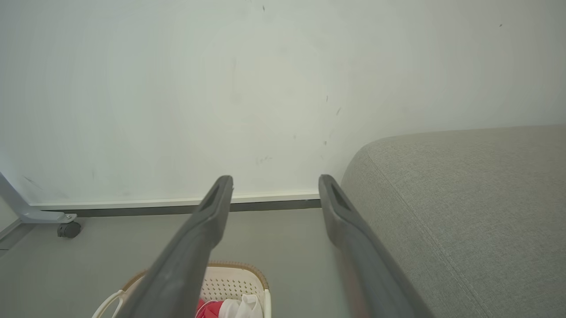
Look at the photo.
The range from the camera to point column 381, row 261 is 64 mm.
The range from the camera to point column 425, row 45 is 490 mm.
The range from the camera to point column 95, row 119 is 587 mm.
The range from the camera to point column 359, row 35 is 483 mm.
